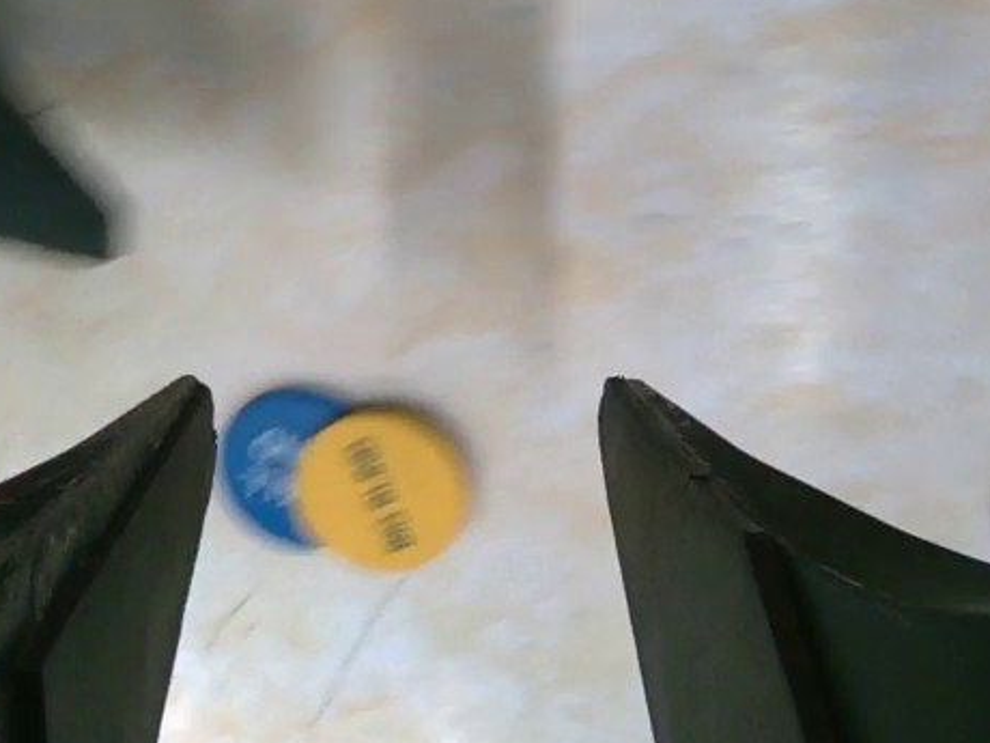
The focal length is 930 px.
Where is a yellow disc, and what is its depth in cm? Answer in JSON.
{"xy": [382, 470], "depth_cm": 25.1}
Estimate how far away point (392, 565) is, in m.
0.26
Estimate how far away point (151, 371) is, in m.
0.26
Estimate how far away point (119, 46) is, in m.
0.24
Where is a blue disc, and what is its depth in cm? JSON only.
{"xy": [280, 416], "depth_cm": 25.6}
